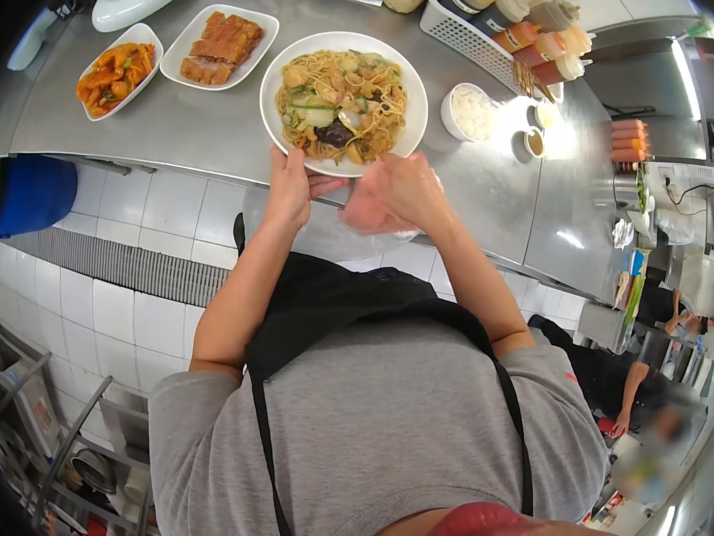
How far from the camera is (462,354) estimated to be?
21.7 centimetres

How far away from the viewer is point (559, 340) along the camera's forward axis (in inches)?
62.85

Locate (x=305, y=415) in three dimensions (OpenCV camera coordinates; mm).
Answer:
(-35, 96, 159)

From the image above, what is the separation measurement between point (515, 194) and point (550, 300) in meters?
2.003

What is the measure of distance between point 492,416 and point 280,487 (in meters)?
0.149

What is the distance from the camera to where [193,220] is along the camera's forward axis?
40.82 inches

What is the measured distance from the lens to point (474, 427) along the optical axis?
0.154m

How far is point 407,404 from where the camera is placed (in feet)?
0.583

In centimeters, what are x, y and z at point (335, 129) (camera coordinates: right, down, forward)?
(-2.9, -17.1, 30.8)

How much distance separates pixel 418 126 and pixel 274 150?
0.201 m

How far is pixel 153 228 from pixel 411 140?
3.915 feet

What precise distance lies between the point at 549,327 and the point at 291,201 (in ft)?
6.984

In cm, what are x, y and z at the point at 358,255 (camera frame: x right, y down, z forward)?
(0.6, -4.0, 84.9)

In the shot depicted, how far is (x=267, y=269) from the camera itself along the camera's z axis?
0.298 m

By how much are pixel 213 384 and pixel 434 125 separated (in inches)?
19.55

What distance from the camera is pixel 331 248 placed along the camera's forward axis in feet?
2.713

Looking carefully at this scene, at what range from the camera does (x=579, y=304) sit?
203.9 cm

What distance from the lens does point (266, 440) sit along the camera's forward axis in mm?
140
